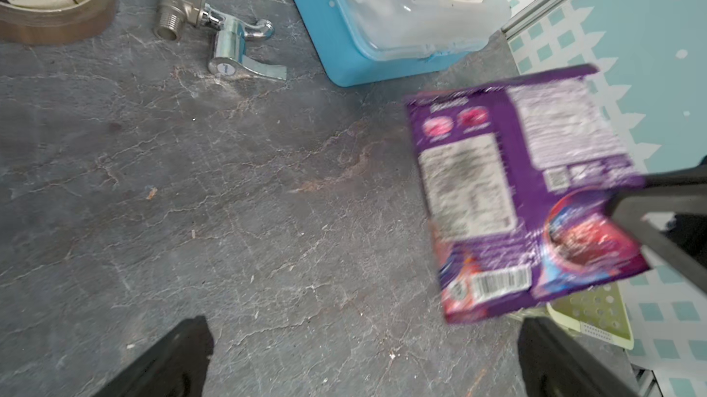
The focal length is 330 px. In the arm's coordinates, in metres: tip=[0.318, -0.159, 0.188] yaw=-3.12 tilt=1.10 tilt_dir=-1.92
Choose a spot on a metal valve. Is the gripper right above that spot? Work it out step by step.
Metal valve: at (181, 7)
Spot straight below the gripper: (209, 345)
Gap right in the picture: about -0.077 m
Gap up in the picture: about 0.233 m
Picture right, in the arm's axes = (cos(yaw), sin(yaw)) = (cos(-3.12), sin(-3.12)) = (-1.000, -0.022)
Picture up, in the arm's axes = (-sin(yaw), cos(yaw)) = (0.022, -1.000)
Move = gap right * picture right + gap up * picture up = -0.077 * (-1.000, -0.022) + 0.233 * (0.022, -1.000) = (0.082, -0.231) m
Target = tip + move = (0.318, -0.159) + (0.082, -0.231) = (0.400, -0.390) m
Length of the move = sqrt(0.082^2 + (-0.231)^2) = 0.245 m
Lined up (within 0.02 m)? 0.245 >= 0.02, so no
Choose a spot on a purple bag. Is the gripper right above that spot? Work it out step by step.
Purple bag: at (521, 153)
Spot straight below the gripper: (209, 345)
Gap right in the picture: about 0.126 m
Gap up in the picture: about 0.098 m
Picture right, in the arm's axes = (cos(yaw), sin(yaw)) = (cos(-3.12), sin(-3.12)) = (-1.000, -0.022)
Picture up, in the arm's axes = (-sin(yaw), cos(yaw)) = (0.022, -1.000)
Move = gap right * picture right + gap up * picture up = 0.126 * (-1.000, -0.022) + 0.098 * (0.022, -1.000) = (-0.124, -0.101) m
Target = tip + move = (0.318, -0.159) + (-0.124, -0.101) = (0.194, -0.260) m
Length of the move = sqrt((-0.124)^2 + (-0.101)^2) = 0.160 m
Lined up (within 0.02 m)? 0.160 >= 0.02, so no
